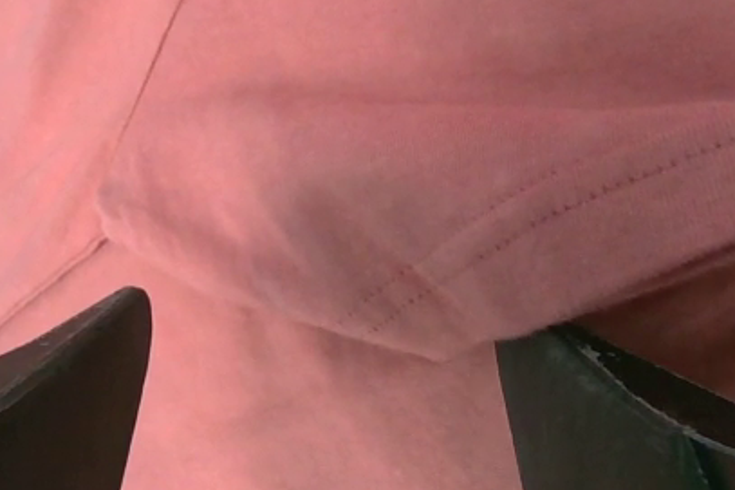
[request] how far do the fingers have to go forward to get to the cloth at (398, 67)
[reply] 2 inches from the fingertips.
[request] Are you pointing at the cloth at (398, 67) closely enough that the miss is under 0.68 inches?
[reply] No
